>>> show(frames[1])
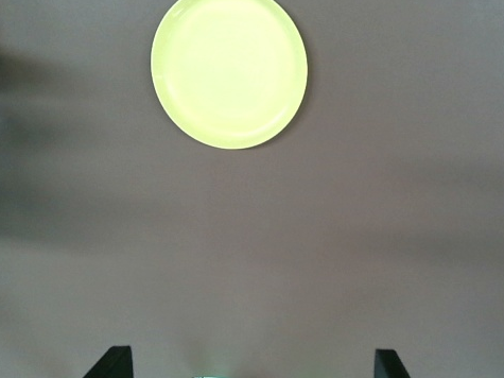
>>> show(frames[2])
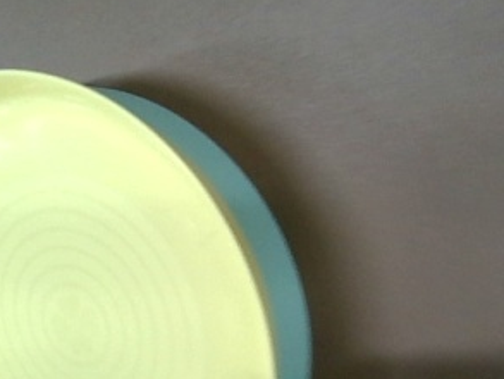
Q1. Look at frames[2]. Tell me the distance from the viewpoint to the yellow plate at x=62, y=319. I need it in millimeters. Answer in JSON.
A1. {"answer_mm": 261}

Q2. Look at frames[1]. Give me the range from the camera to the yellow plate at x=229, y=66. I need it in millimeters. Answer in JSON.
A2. {"answer_mm": 502}

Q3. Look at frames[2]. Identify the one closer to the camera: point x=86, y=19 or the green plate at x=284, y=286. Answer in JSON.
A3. {"answer": "green plate at x=284, y=286"}

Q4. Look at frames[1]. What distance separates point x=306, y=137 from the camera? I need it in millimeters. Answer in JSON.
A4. {"answer_mm": 520}

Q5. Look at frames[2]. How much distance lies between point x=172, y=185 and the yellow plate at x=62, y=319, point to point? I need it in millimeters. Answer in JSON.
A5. {"answer_mm": 79}

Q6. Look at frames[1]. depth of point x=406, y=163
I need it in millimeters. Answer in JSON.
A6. {"answer_mm": 509}

